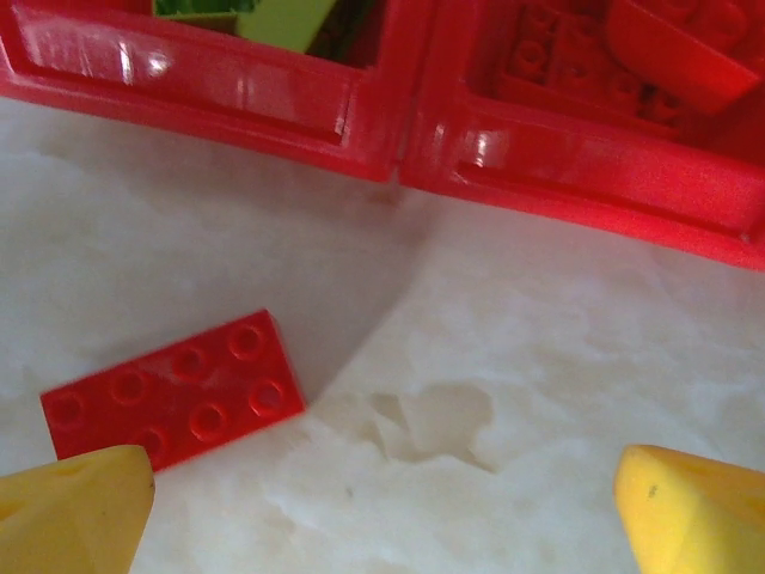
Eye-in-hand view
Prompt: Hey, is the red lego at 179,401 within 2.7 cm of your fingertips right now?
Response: No

